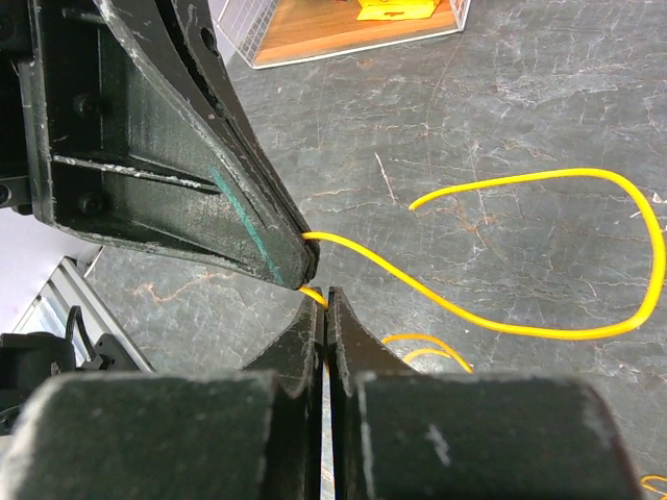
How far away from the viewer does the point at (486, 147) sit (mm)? 368 mm.
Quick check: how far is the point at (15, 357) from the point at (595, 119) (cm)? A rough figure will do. 53 cm.
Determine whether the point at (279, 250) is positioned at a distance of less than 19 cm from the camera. Yes.
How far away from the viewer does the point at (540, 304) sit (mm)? 300 mm.
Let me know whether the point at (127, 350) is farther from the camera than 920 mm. No.
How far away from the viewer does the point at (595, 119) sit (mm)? 330 mm.
